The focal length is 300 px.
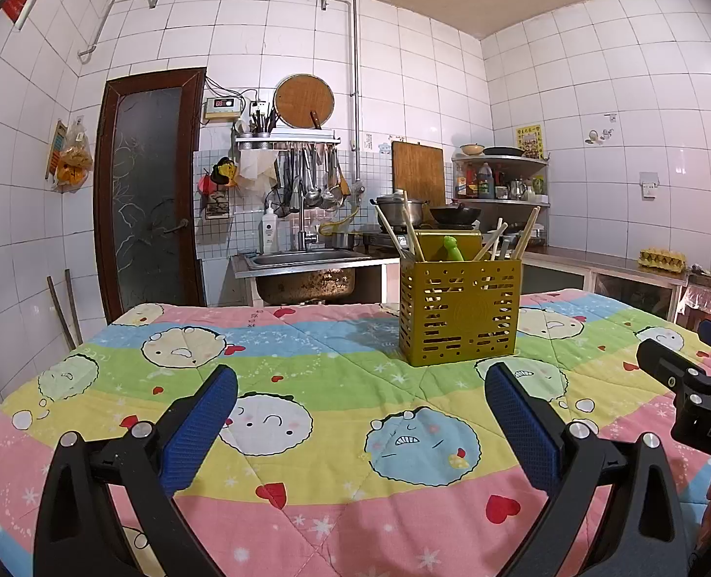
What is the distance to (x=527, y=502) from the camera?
0.14 m

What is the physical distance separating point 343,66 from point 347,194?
90.4cm

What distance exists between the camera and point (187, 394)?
28.4 centimetres

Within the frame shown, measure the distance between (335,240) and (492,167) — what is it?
134.3cm

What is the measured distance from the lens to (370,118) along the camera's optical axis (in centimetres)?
174.3

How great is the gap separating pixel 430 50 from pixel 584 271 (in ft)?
6.58

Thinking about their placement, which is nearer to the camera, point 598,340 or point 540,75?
point 598,340

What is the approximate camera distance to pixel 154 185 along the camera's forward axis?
1.33m

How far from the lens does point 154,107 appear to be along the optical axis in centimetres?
120.4

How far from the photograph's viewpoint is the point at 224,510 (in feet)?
0.49

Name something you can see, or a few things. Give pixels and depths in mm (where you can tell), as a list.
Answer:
- colourful cartoon quilt (310, 363): 371 mm
- steel sink (306, 260)
- dark door (149, 192): 1322 mm
- green utensil handle (453, 249): 399 mm
- mustard-yellow slotted utensil holder (458, 309): 356 mm

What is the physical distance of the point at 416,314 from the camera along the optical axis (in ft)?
1.16

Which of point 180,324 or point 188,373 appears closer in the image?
point 188,373

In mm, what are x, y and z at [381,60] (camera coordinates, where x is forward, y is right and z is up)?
(1680, 181, 1600)

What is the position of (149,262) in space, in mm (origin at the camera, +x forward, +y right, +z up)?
(1402, -1150, 141)

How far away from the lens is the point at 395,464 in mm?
204

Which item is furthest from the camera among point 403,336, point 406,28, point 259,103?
point 406,28

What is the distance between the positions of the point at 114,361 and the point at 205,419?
1.252 ft
